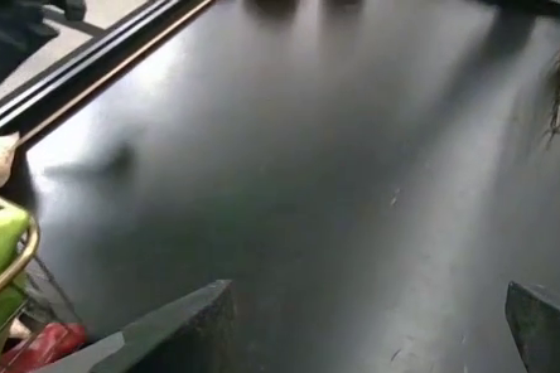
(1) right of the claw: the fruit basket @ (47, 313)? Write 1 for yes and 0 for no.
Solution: 0
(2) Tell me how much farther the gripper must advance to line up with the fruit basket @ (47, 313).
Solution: 0.143 m more.
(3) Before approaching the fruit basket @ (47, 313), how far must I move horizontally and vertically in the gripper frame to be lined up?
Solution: You'd move 0.210 m to the left and 0.092 m down.
